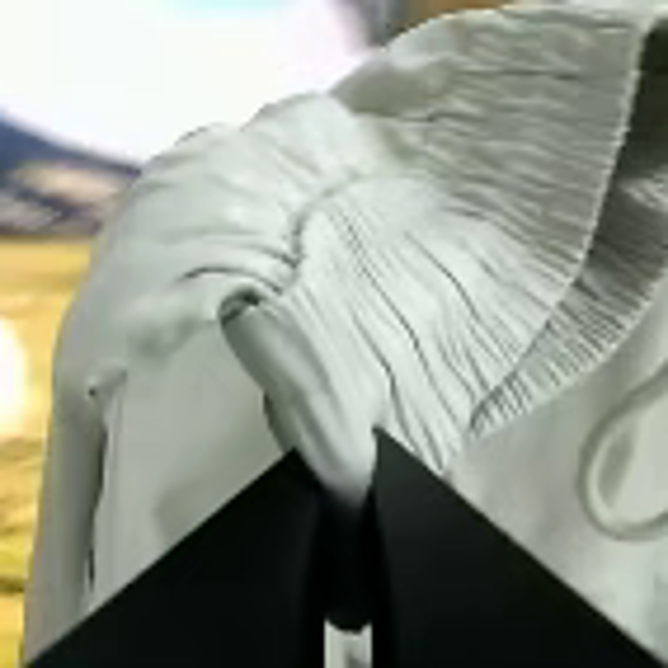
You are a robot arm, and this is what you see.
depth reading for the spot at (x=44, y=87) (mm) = 724
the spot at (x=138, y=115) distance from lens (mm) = 760
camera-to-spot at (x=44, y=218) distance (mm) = 674
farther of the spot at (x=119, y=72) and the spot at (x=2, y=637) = spot at (x=119, y=72)
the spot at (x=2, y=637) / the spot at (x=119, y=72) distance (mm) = 397
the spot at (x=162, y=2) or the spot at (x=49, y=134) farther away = spot at (x=162, y=2)
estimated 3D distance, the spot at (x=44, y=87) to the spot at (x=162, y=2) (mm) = 148
